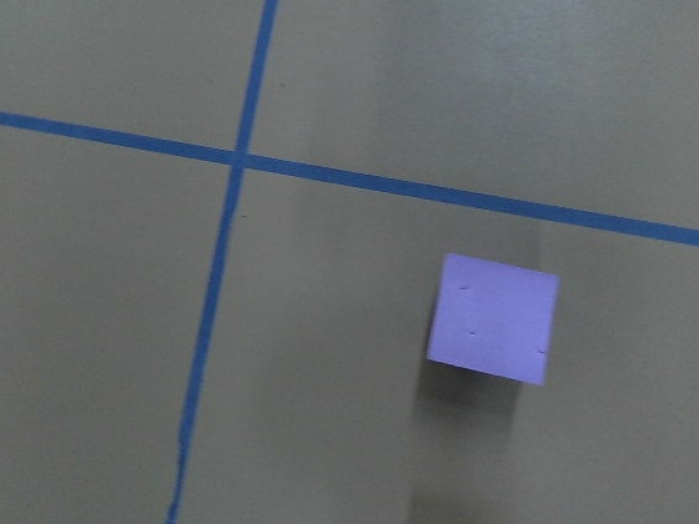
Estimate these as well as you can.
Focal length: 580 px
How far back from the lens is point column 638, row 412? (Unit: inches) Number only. 13.9
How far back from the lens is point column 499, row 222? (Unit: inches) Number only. 14.8
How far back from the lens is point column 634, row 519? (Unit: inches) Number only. 13.7
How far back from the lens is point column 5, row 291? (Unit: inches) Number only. 16.9
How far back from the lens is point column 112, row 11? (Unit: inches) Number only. 17.0
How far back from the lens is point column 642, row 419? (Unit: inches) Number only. 13.9
